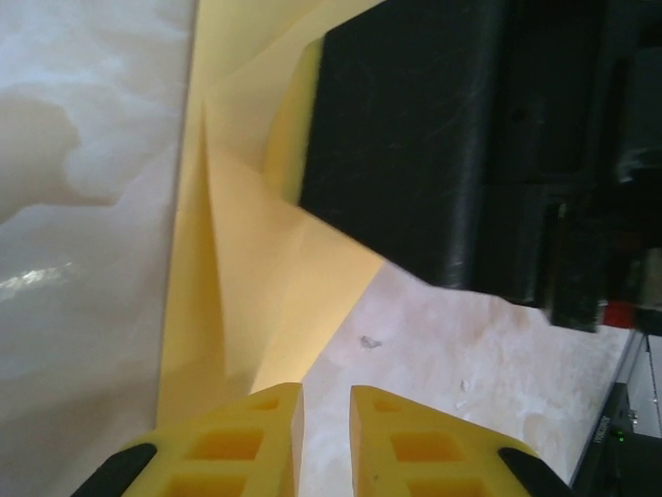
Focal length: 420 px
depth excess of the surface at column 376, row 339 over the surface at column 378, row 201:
10.0 cm
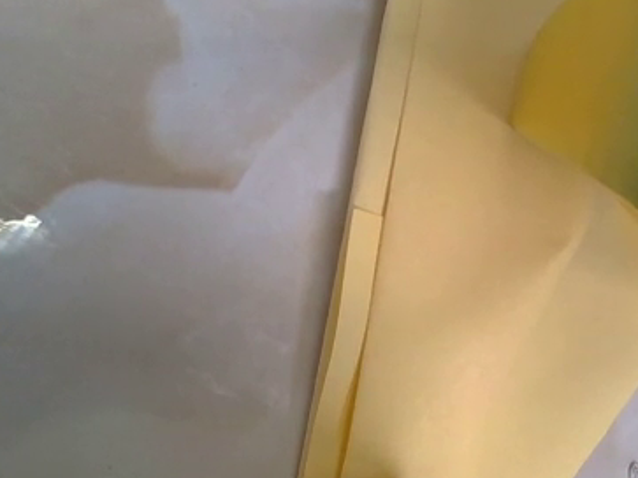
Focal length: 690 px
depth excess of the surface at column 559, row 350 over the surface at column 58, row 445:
4.3 cm
